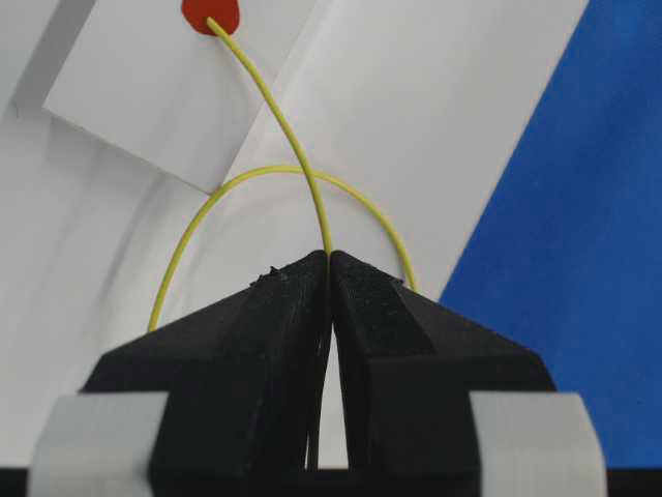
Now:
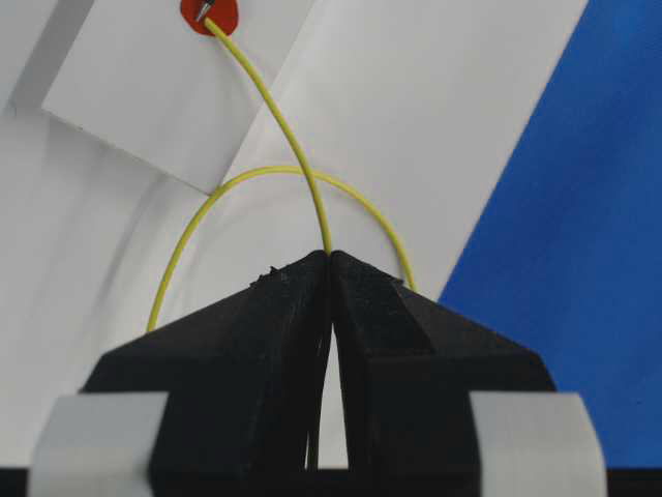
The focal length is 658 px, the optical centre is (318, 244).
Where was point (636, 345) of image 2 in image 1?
[636, 345]
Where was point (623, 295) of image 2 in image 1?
[623, 296]
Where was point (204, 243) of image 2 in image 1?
[204, 243]
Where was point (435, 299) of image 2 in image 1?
[436, 299]
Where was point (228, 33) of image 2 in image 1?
[229, 33]
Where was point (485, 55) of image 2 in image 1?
[486, 55]
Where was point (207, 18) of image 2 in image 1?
[209, 17]
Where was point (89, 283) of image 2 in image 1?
[89, 283]
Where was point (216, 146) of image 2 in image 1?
[217, 146]
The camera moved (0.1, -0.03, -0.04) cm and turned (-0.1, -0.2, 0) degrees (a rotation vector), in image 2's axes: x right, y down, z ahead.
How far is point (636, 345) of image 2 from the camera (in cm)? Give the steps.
In image 1: (636, 345)
Lens distortion: small
With the camera's turn undone = (636, 345) rotated by (0.1, 0.2, 0) degrees = (639, 344)
Shift in x = 639 - 636 = 3 px, too small to triangulate
Estimated depth ~ 26.0 cm
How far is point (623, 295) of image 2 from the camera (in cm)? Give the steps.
In image 1: (623, 296)
Lens distortion: small
With the camera's turn undone = (623, 296) rotated by (0.1, 0.2, 0) degrees = (626, 295)
Shift in x = 626 - 623 = 3 px, too small to triangulate
Estimated depth ~ 25.7 cm
